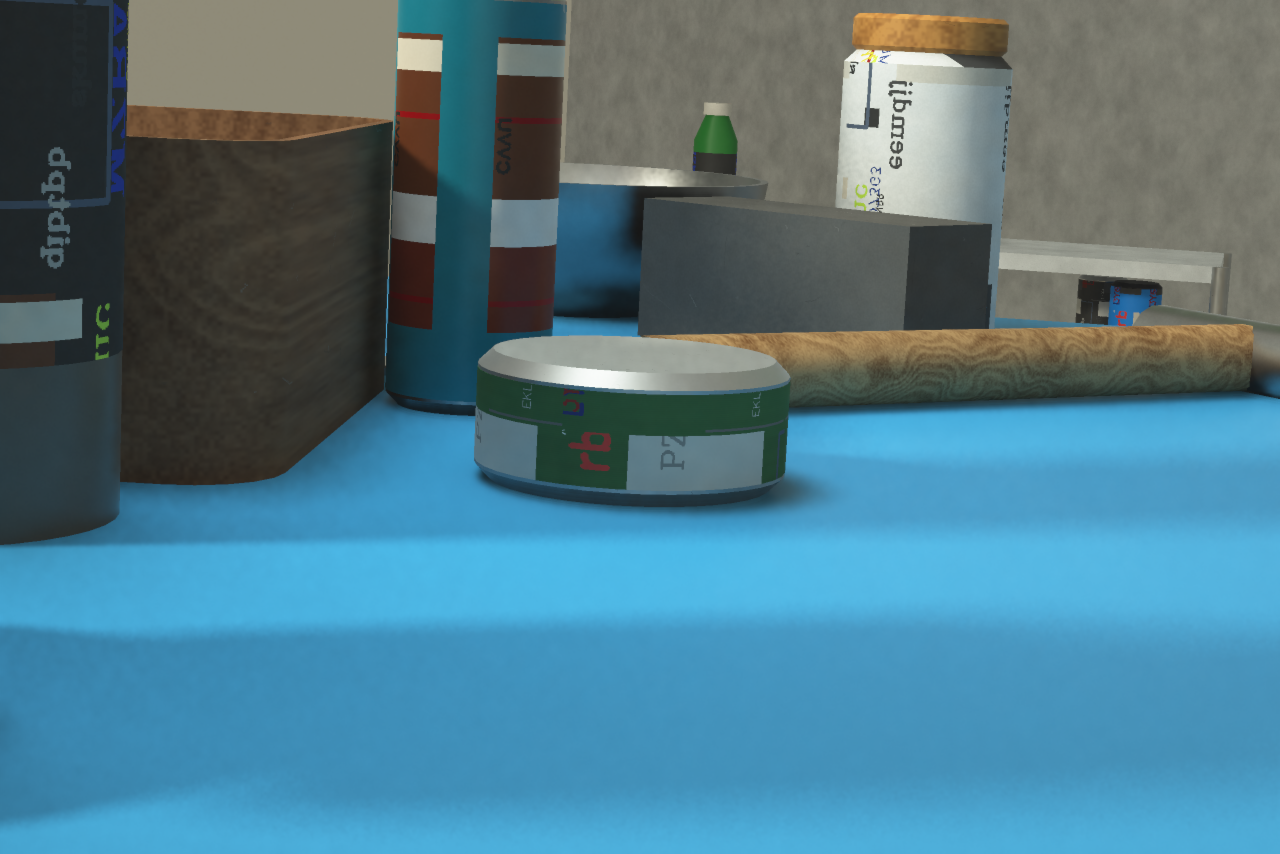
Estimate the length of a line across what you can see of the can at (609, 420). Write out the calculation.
Physical size ~ 8.3 cm
Edges: (476, 414), (787, 428)
Size in pixels = sqrt((787 - 476)**2 + (428 - 414)**2) = 311 px
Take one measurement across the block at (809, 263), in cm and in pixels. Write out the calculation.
Physical size ~ 14.4 cm
Edges: (641, 266), (989, 260)
Size in pixels = sqrt((989 - 641)**2 + (266 - 260)**2) = 348 px
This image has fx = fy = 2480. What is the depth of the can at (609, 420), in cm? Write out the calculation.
Depth = focal length * physical size / size in pixels = 2480 * 8.3 / 311 = 66.2 cm
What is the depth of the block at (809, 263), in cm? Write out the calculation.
Depth = focal length * physical size / size in pixels = 2480 * 14.4 / 348 = 102.6 cm
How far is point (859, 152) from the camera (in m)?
1.017
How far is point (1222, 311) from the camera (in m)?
2.490
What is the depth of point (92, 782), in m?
0.390
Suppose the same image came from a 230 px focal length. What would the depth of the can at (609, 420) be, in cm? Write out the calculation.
Depth = focal length * physical size / size in pixels = 230 * 8.3 / 311 = 6.1 cm
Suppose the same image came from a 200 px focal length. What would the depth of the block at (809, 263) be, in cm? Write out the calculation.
Depth = focal length * physical size / size in pixels = 200 * 14.4 / 348 = 8.3 cm
